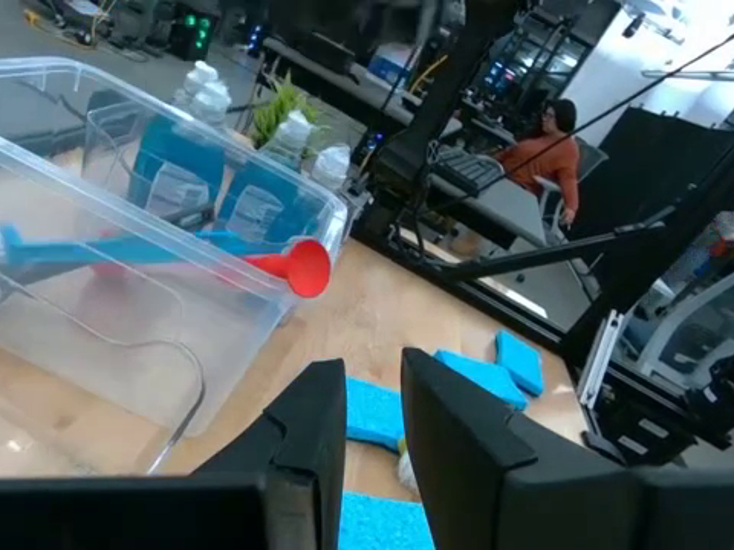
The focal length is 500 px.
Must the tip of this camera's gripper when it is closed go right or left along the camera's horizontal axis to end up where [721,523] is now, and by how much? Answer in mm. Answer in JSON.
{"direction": "right", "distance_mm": 26}

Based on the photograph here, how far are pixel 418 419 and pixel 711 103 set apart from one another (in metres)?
5.098

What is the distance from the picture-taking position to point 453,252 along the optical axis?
867 millimetres

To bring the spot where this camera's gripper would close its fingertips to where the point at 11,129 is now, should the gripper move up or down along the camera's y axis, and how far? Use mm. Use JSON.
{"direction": "up", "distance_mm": 123}

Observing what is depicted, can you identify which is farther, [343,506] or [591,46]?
[591,46]

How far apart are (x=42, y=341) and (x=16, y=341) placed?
0.067ft

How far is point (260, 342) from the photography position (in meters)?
0.280

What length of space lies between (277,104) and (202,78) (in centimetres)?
22.4

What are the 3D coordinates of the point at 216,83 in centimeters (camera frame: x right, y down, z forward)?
(-13.7, -17.4, 43.8)

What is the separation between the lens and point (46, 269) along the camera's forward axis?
0.868 feet

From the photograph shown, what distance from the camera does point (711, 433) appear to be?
806 mm

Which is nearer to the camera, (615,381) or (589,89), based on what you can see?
(615,381)

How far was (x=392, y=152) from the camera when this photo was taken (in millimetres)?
720

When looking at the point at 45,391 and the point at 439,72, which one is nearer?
the point at 45,391

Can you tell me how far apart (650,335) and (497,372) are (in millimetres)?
2139

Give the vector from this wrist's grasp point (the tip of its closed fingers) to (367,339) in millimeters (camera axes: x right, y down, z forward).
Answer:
(0, 52, 440)

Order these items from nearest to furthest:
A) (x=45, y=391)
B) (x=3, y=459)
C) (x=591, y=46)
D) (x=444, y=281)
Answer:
(x=3, y=459), (x=45, y=391), (x=444, y=281), (x=591, y=46)

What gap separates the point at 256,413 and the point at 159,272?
0.163 meters

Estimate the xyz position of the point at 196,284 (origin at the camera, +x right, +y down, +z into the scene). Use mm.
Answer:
(-91, 5, 258)

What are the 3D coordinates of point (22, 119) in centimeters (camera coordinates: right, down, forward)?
(-24.6, -11.1, 33.1)

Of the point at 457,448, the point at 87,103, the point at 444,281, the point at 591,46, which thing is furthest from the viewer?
the point at 591,46

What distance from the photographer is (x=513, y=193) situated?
4.706 ft

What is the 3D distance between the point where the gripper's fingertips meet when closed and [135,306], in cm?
20.9

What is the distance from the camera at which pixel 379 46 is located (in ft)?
1.105

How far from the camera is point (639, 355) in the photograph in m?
2.373

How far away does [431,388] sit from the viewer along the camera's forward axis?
0.085m

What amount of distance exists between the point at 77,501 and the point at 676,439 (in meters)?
0.945
